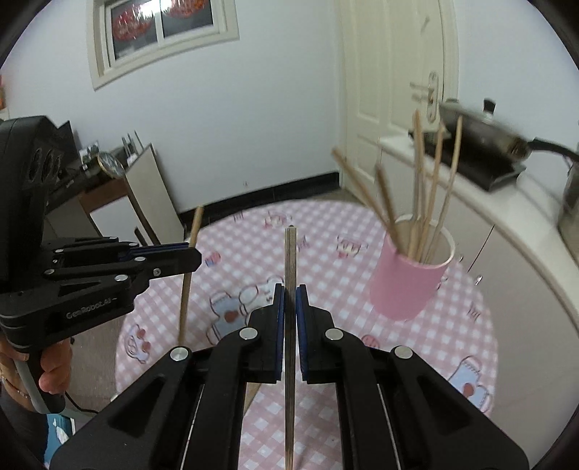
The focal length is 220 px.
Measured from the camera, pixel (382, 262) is 23 cm away.
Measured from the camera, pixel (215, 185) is 159 cm away.
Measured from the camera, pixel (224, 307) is 29 cm away.
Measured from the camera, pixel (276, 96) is 131 cm away.
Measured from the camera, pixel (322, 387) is 20 cm away.
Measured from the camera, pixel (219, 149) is 143 cm away.
